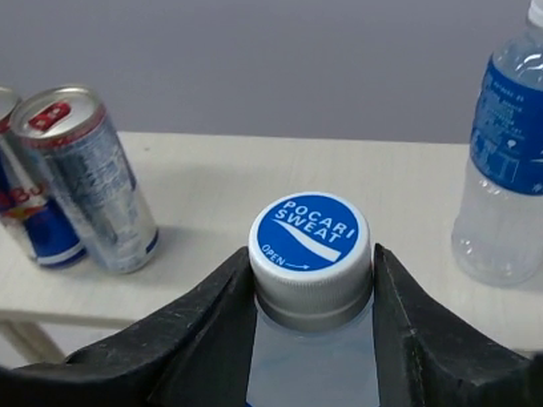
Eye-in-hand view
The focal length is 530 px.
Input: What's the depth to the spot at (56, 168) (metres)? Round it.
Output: 0.32
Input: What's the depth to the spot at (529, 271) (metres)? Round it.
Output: 0.34
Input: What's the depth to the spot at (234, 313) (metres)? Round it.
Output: 0.11
